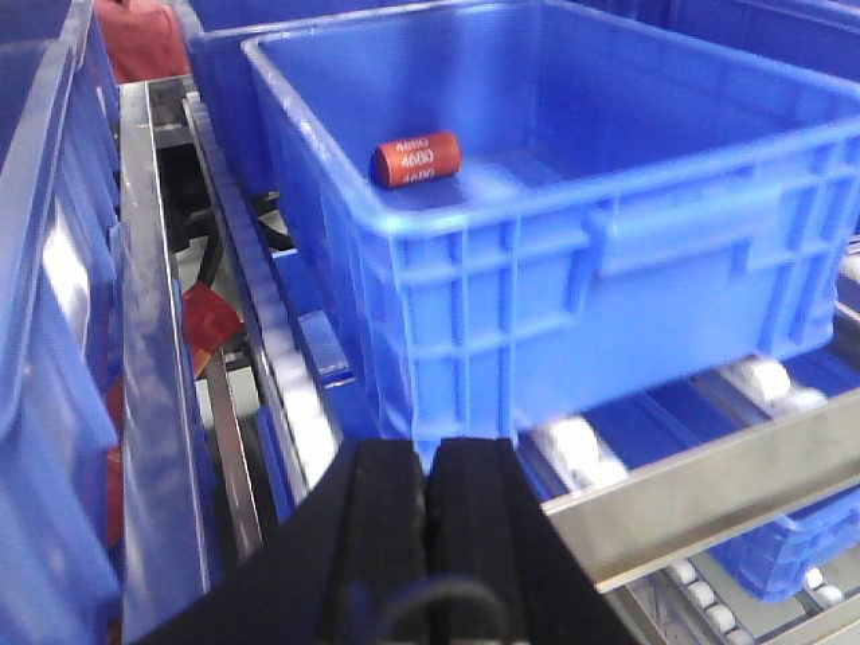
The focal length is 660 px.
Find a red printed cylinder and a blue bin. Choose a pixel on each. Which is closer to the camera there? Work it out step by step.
Red printed cylinder: at (417, 159), depth ≈ 66.8 cm
Blue bin: at (605, 269), depth ≈ 32.9 cm
Comparison: 32.9 < 66.8
Closer to the camera: blue bin
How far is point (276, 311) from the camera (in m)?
0.502
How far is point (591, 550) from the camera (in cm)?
36.5
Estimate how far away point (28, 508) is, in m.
0.250
